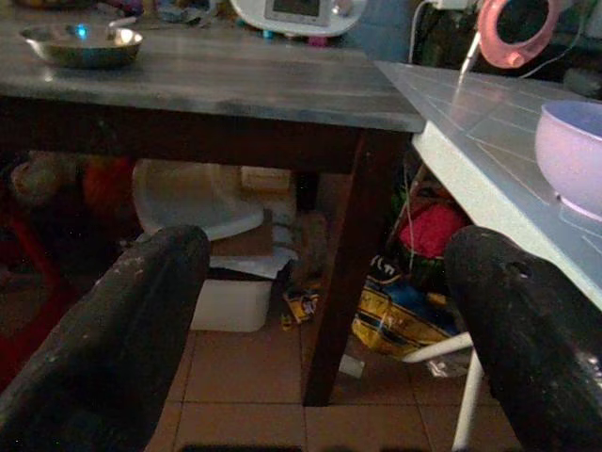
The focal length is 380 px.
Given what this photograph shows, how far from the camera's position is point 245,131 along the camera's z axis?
0.46 meters

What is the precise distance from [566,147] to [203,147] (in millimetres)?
370

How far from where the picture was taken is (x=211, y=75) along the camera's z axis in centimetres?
49.1

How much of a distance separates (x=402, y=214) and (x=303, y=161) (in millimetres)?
589

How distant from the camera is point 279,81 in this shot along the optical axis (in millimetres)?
504

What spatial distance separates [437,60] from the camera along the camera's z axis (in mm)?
869

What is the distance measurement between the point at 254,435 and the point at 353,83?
725 millimetres

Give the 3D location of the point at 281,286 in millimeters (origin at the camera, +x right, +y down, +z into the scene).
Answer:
(-68, 177, 1126)

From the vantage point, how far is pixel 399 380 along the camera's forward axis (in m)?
0.95

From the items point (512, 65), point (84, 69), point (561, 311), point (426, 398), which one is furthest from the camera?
point (426, 398)

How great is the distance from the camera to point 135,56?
0.49m

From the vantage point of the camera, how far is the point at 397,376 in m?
0.96

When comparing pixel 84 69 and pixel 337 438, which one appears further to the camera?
pixel 337 438

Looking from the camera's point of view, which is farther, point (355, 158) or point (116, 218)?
point (116, 218)

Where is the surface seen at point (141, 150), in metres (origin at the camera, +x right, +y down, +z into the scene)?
(-0.199, -0.093, 0.463)

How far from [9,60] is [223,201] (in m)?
0.54

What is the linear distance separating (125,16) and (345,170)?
23.90 inches

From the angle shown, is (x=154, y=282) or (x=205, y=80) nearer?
(x=154, y=282)

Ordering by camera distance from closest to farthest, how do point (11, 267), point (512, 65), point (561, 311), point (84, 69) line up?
1. point (561, 311)
2. point (84, 69)
3. point (512, 65)
4. point (11, 267)

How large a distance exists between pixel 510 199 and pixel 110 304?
1.005 feet

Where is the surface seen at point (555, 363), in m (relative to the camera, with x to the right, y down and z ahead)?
(0.040, 0.022, 0.061)

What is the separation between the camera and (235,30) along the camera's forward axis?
0.78 m

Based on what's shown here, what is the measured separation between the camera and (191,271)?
0.289ft
